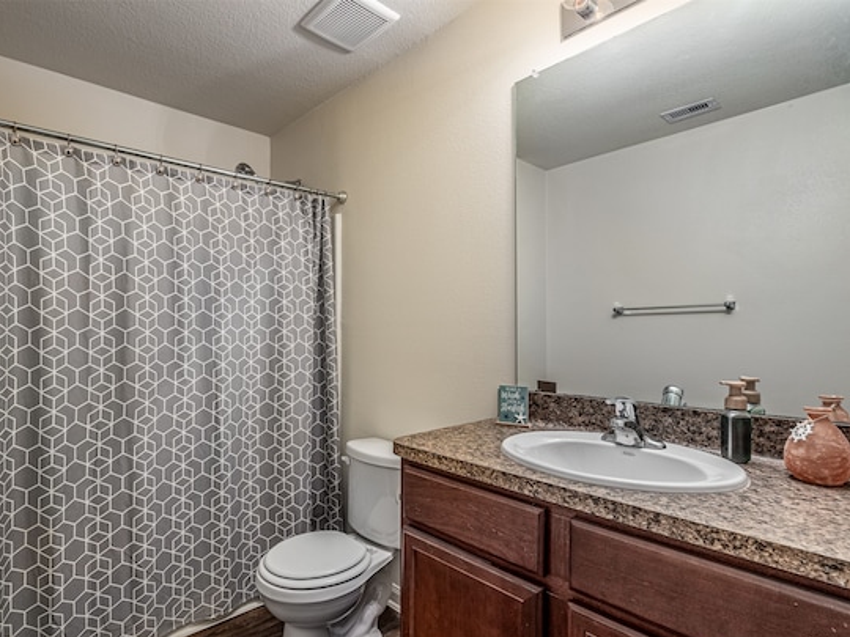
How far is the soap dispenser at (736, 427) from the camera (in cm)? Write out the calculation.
Opposite edges: (736, 380), (736, 463)
Actual size ≈ 18.9 cm
Size in the image = 463 - 380 = 83 px
Focal length ≈ 460 px
Depth = focal length * actual size / size in the image = 460 * 18.9 / 83 = 104.7 cm
